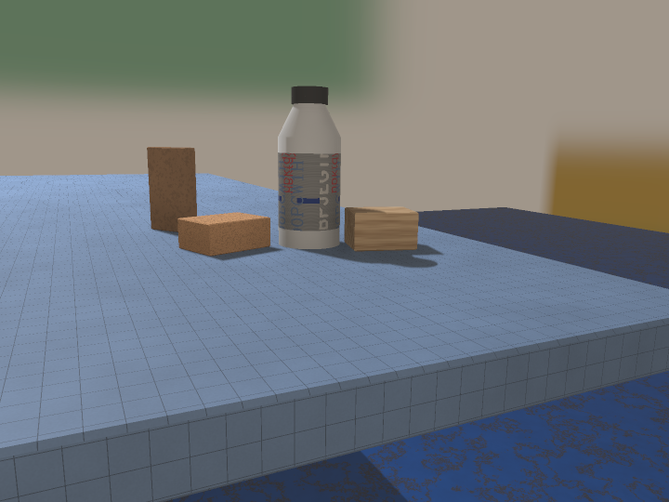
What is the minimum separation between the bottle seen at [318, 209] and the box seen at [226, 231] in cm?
1 centimeter
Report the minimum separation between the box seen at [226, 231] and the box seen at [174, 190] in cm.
6 centimeters
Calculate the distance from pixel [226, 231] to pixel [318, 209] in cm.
7 centimeters
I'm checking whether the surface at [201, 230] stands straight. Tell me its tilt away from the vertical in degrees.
0°
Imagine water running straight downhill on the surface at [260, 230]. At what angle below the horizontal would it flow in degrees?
90°
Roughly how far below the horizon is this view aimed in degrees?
11°
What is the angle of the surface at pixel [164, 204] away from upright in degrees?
0°
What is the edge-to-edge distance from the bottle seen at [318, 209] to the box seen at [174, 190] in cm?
9 centimeters
